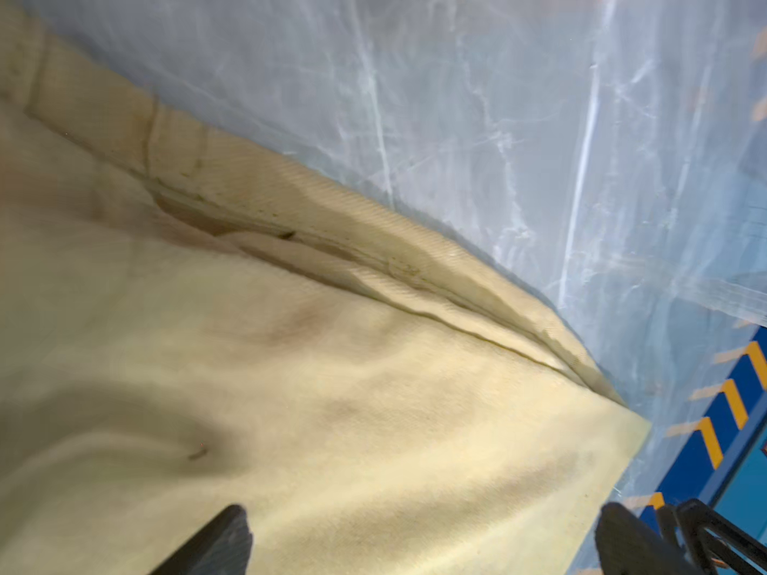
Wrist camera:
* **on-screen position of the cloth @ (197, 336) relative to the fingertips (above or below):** above
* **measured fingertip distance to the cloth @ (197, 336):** 8 cm
